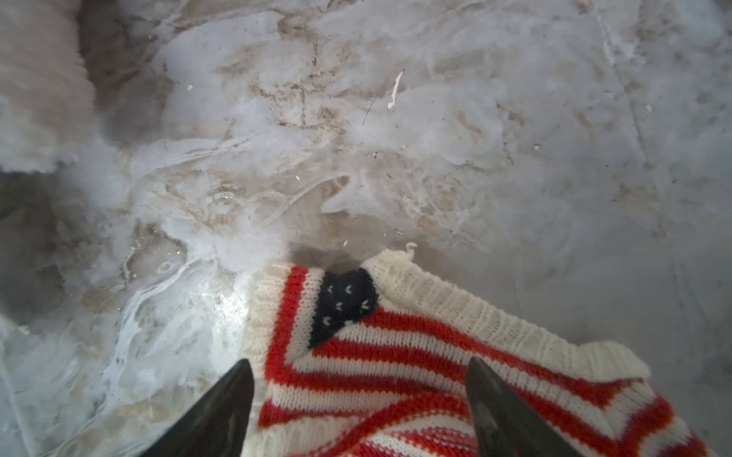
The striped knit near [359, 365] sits 1 in from the gripper's fingertips.
